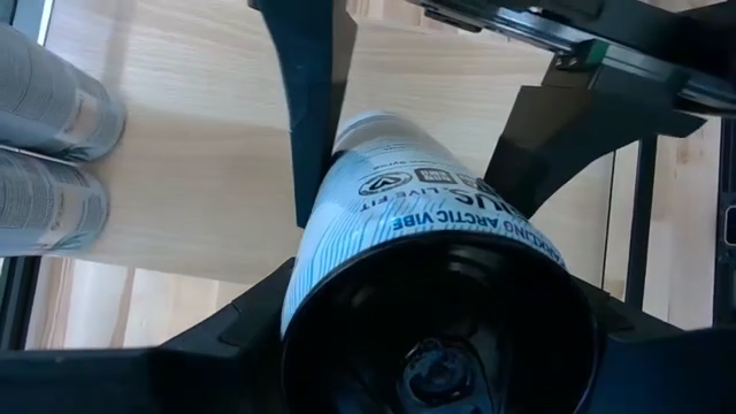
### Camera distance of the spot at pixel 369,278?
65 mm, roughly.

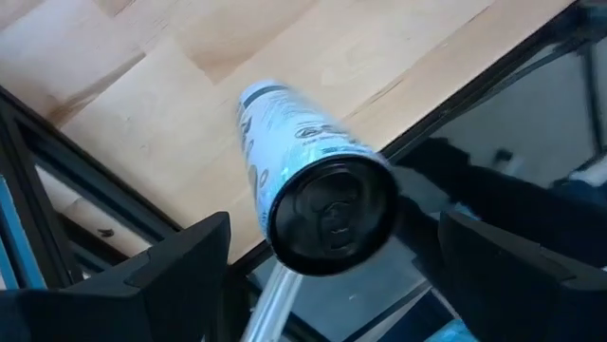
### Camera distance of the spot at pixel 135,102?
223 mm, roughly.

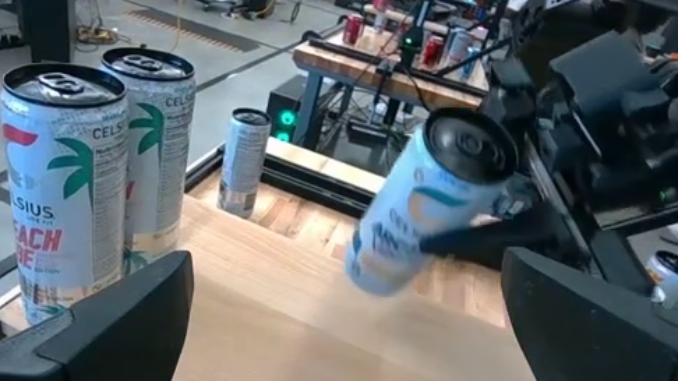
### Camera distance of the spot at pixel 462,32?
1965 mm, roughly.

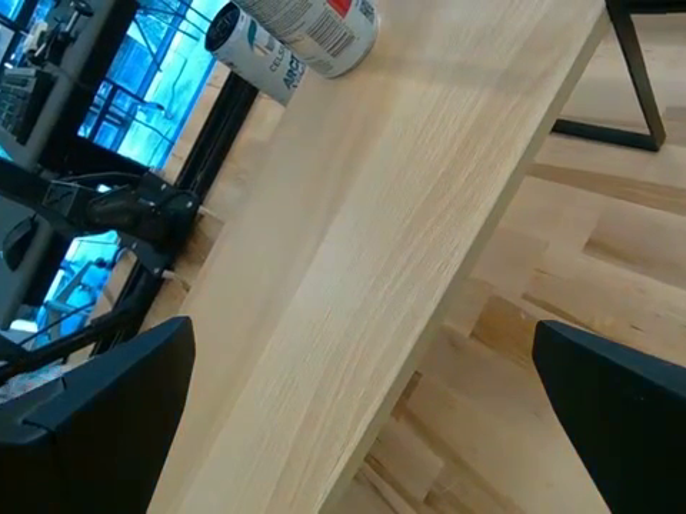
### Camera distance of the spot at pixel 146,447?
82 mm, roughly.

